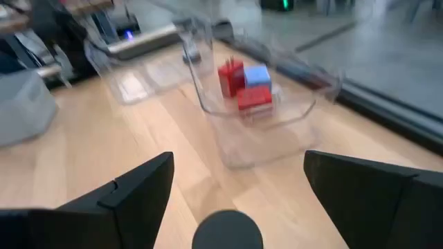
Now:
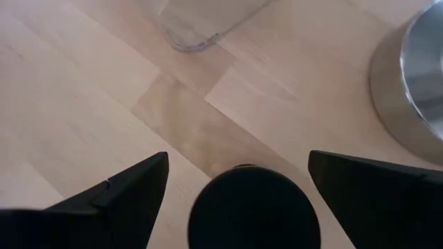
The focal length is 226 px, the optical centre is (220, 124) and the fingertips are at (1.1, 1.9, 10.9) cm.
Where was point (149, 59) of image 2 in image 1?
[206, 165]
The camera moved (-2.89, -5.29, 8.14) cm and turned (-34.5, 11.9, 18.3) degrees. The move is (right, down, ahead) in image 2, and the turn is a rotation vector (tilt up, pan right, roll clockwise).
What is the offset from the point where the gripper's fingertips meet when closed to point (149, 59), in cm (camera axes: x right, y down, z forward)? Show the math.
In image 1: (206, 165)
Lens distortion: small
Corrected for the turn = (206, 165) rotated by (34.5, -11.9, -18.3) degrees = (146, 35)
Parallax in y = 35 - 59 = -24 px
Pixels from centre = 35 - 124 = -89 px
Depth = (focal length * move down - pixels from centre * move ahead) / parallax = (226 * (-5.29) - (-89) * 8.14) / (-24) = (-1195.54 - (-724.46)) / (-24) = -471.08 / (-24) = 19.6 cm
Right of the camera = (x - centre x) * depth / focal length = (149 - 220) * 19.6 / 226 = -6.2 cm
Down from the camera = (y - centre y) * depth / focal length = (59 - 124) * 19.6 / 226 = -5.6 cm
Offset = (right, down, depth) - fingertips = (-6.2, -5.6, 19.6) - (1.1, 1.9, 10.9) = (-7.3, -7.5, 8.7) cm
Is that point where the fingertips would close? no
